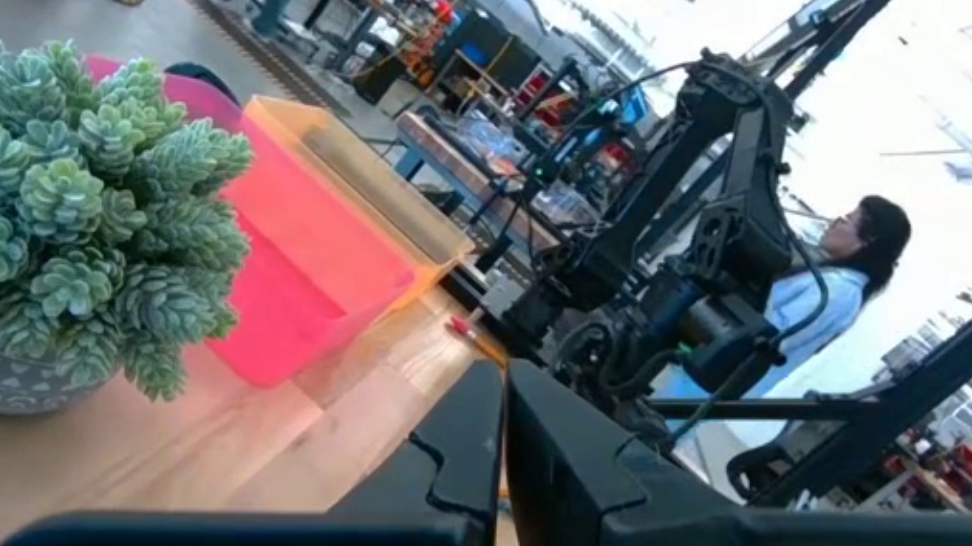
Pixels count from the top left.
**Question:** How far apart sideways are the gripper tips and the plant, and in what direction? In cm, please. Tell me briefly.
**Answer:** About 13.1 centimetres to the left.

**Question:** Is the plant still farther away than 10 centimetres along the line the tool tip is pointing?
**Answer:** nope

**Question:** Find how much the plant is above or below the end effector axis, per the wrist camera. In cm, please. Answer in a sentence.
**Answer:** Moving 1.1 centimetres up aligns it.

